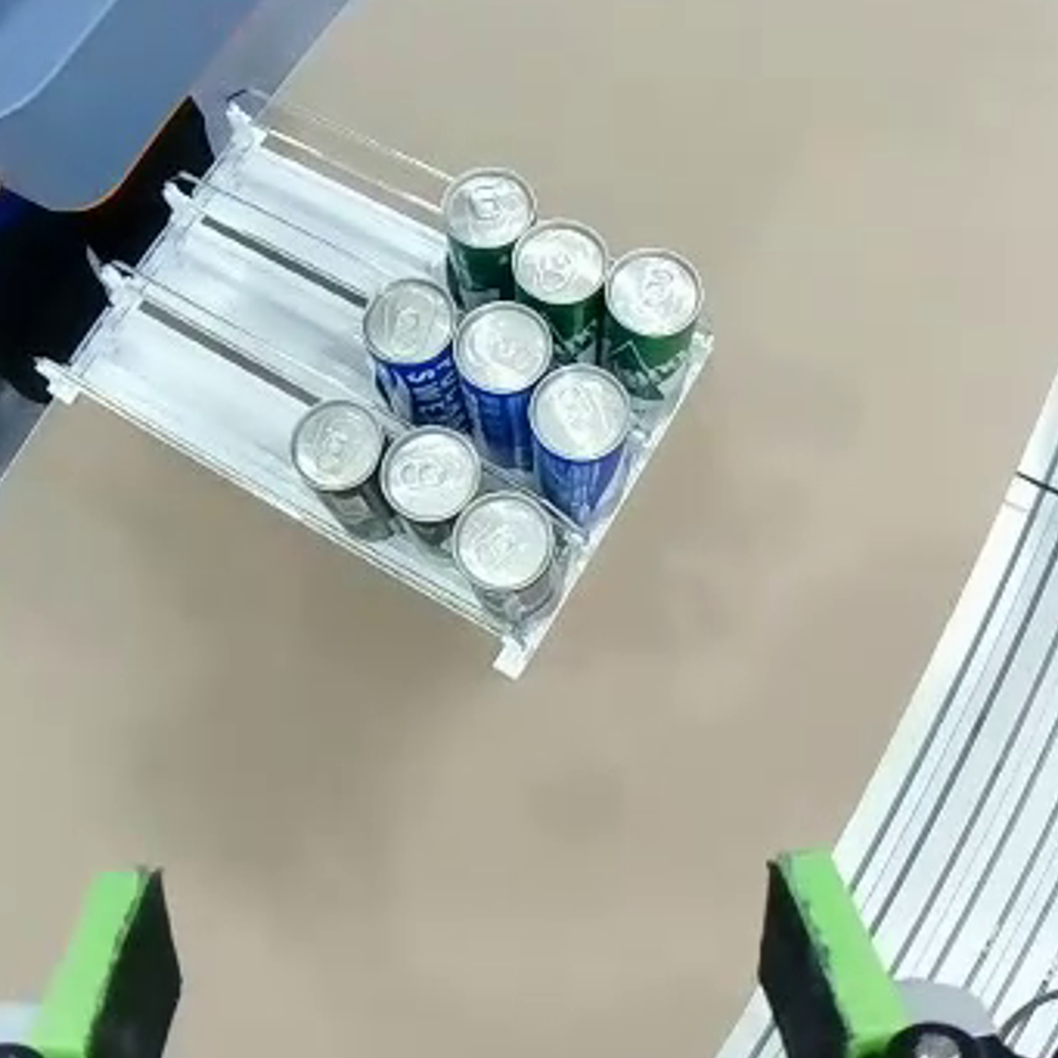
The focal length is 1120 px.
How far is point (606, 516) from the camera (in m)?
0.676
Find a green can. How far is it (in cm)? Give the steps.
Position in the image: (656, 293)
Edges: (606, 330), (693, 330)
Span in the image = 693 - 606 = 87 px
Actual span ≈ 4.6 cm
Distance = focal length * actual span / span in the image = 1120 * 4.6 / 87 = 59.2 cm
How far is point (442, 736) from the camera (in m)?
0.666
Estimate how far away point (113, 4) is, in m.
0.425
